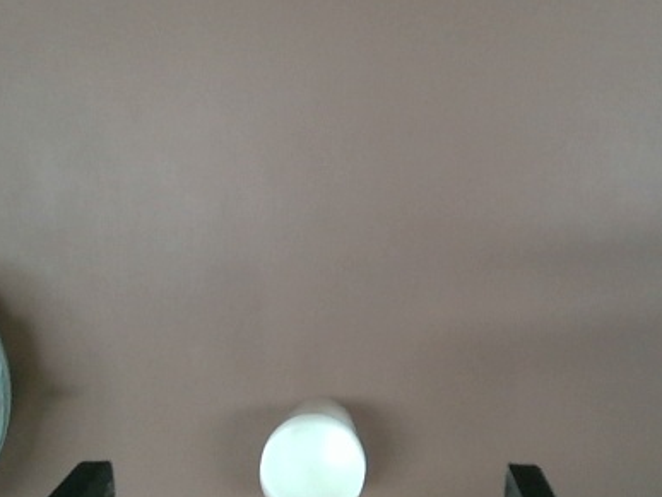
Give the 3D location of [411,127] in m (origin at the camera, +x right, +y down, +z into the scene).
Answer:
(0.068, -0.102, 0.553)

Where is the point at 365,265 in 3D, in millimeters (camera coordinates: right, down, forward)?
(29, 14, 560)

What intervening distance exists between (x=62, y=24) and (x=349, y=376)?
38.4 cm

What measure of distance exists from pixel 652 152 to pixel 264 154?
1.068 ft

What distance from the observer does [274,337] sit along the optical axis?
56.7 cm

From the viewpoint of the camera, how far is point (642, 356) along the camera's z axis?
553 mm

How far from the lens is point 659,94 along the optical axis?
54.3cm

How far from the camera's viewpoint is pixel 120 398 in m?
0.575

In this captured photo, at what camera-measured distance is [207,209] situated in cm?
56.4

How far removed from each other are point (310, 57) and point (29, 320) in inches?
12.94

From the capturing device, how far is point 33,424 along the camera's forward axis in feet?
1.900

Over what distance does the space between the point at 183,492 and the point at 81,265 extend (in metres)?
0.215

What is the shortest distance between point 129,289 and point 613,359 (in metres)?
0.416

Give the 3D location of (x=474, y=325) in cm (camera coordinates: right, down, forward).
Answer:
(12.2, 6.5, 55.8)

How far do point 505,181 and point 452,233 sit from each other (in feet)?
0.202

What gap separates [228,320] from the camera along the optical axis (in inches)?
22.35

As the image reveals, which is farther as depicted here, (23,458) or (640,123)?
(23,458)

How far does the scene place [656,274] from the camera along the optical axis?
550 millimetres

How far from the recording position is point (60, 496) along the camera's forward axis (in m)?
0.134
